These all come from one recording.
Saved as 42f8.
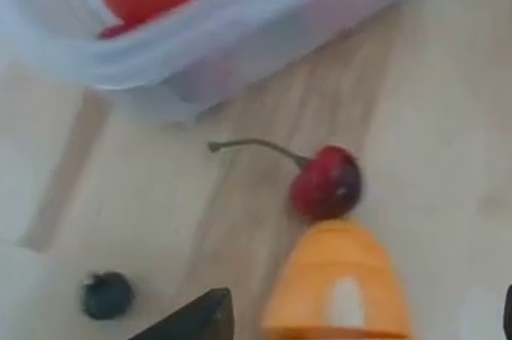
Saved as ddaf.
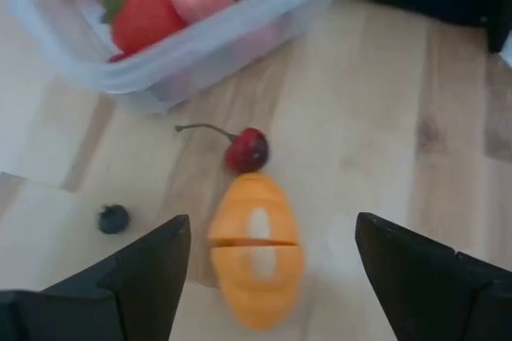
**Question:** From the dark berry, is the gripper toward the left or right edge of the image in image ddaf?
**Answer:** right

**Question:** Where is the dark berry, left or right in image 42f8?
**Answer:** left

